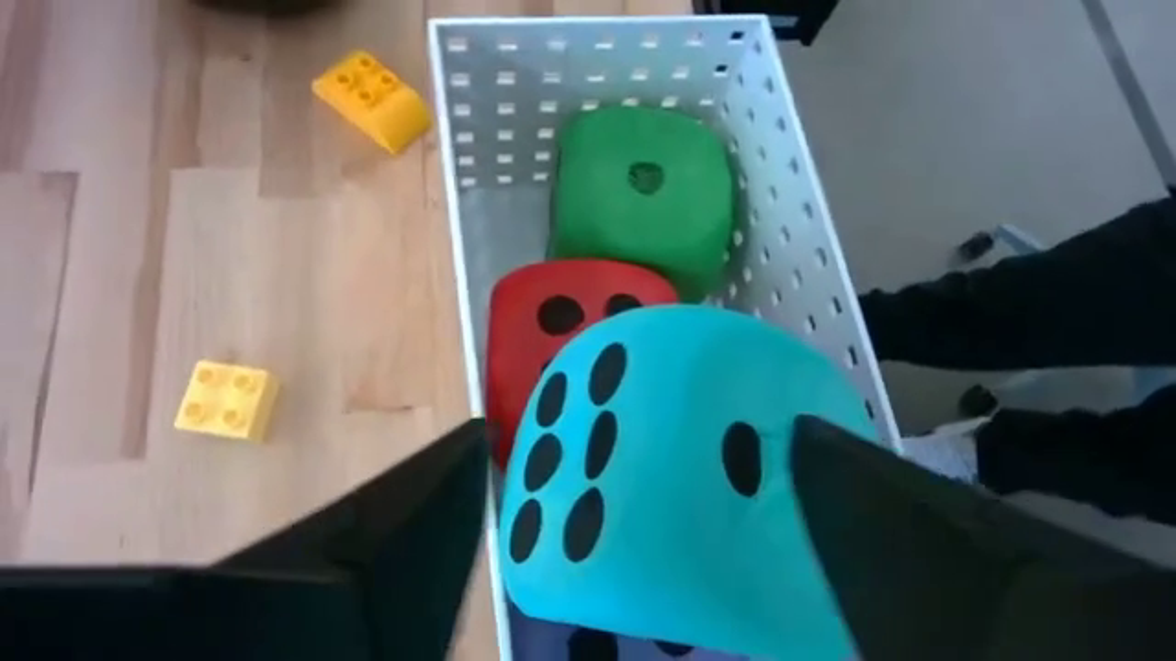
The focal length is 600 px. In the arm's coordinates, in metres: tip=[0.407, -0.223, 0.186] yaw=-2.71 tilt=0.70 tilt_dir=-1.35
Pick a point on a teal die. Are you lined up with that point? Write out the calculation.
Teal die: pixel (669, 481)
Going straight down, the gripper lands at: (627, 453)
Gap right in the image ≈ 0.007 m
Gap up in the image ≈ -0.006 m
Image right, in the arm's axes = (cos(yaw), sin(yaw)) = (cos(-2.71), sin(-2.71)) = (-0.908, -0.418)
Image up, in the arm's axes = (-sin(yaw), cos(yaw)) = (0.418, -0.908)
Move = gap right * image right + gap up * image up = 0.007 * (-0.908, -0.418) + (-0.006) * (0.418, -0.908) = (-0.009, 0.003) m
Goal = tip + move = (0.407, -0.223) + (-0.009, 0.003) = (0.398, -0.220) m
Length of the move = sqrt((-0.009)^2 + 0.003^2) = 0.009 m
Lined up (within 0.02 m)? 0.009 < 0.02, so yes
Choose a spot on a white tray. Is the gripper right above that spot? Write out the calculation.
White tray: pixel (809, 221)
Going straight down, the gripper lands at: (627, 453)
Gap right in the image ≈ 0.090 m
Gap up in the image ≈ 0.102 m
Image right, in the arm's axes = (cos(yaw), sin(yaw)) = (cos(-2.71), sin(-2.71)) = (-0.908, -0.418)
Image up, in the arm's axes = (-sin(yaw), cos(yaw)) = (0.418, -0.908)
Move = gap right * image right + gap up * image up = 0.090 * (-0.908, -0.418) + 0.102 * (0.418, -0.908) = (-0.039, -0.130) m
Goal = tip + move = (0.407, -0.223) + (-0.039, -0.130) = (0.368, -0.353) m
Length of the move = sqrt((-0.039)^2 + (-0.130)^2) = 0.136 m
Lined up (within 0.02 m)? 0.136 >= 0.02, so no
